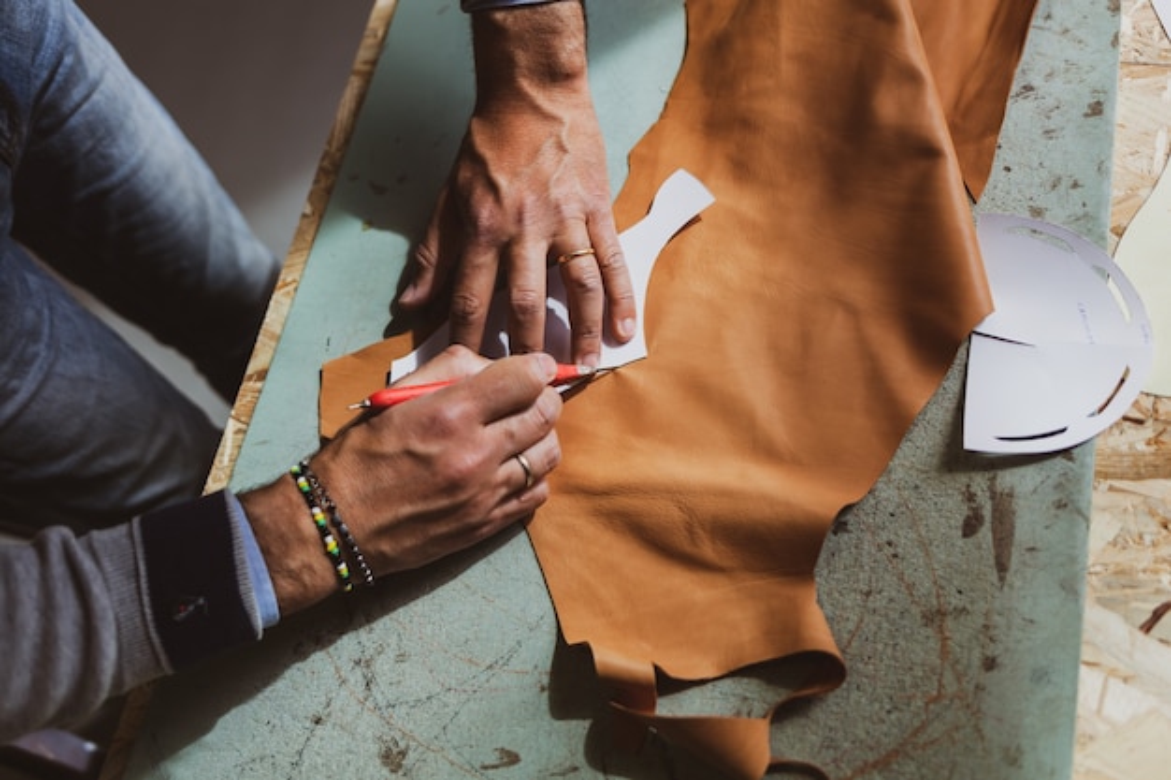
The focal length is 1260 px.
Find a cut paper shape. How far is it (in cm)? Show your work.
Location: (640, 264)
Edges: (390, 380), (711, 201)
Span in pixels = sqrt((711 - 390)^2 + (380 - 201)^2) = 368 px
True span: about 20.6 cm
Depth = focal length * true span / span in pixels = 1260 * 20.6 / 368 = 70.5 cm
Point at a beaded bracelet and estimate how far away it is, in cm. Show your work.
Location: (322, 526)
Edges: (298, 464), (367, 586)
Span in pixels = sqrt((367 - 298)^2 + (586 - 464)^2) = 140 px
True span: about 7.0 cm
Depth = focal length * true span / span in pixels = 1260 * 7.0 / 140 = 63.0 cm
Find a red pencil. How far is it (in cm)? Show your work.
Location: (433, 386)
Edges: (350, 404), (593, 369)
Span in pixels = sqrt((593 - 350)^2 + (404 - 369)^2) = 246 px
True span: about 12.6 cm
Depth = focal length * true span / span in pixels = 1260 * 12.6 / 246 = 64.5 cm
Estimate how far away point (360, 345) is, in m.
0.697
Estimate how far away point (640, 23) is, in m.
0.793
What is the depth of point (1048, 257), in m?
0.676
